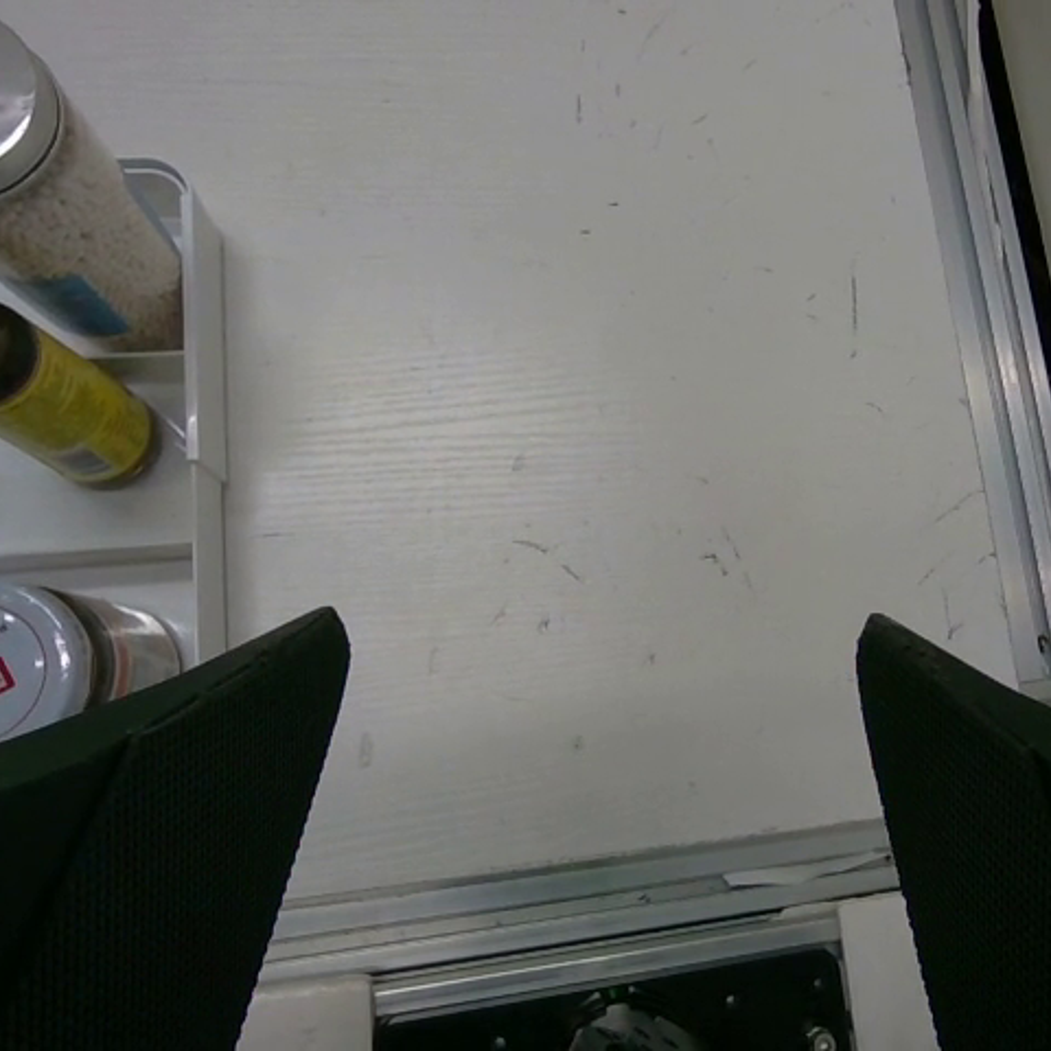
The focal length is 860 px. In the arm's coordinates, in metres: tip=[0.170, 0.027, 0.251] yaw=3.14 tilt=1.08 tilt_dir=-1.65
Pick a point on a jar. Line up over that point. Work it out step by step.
Jar: pixel (33, 198)
Spot straight below the gripper: (546, 676)
Offset right in the picture ≈ -0.163 m
Offset up in the picture ≈ 0.136 m
Picture right, in the arm's axes = (cos(yaw), sin(yaw)) = (cos(3.14), sin(3.14)) = (-1.000, 0.002)
Picture up, in the arm's axes = (-sin(yaw), cos(yaw)) = (-0.002, -1.000)
Move = offset right × picture right + offset up × picture up = -0.163 × (-1.000, 0.002) + 0.136 × (-0.002, -1.000) = (0.163, -0.136) m
New position = tip + move = (0.170, 0.027) + (0.163, -0.136) = (0.333, -0.109) m
Distance to move = √(0.163² + (-0.136)²) = 0.212 m
Lined up before the move (within 0.02 m)? 0.212 ≥ 0.02, so no
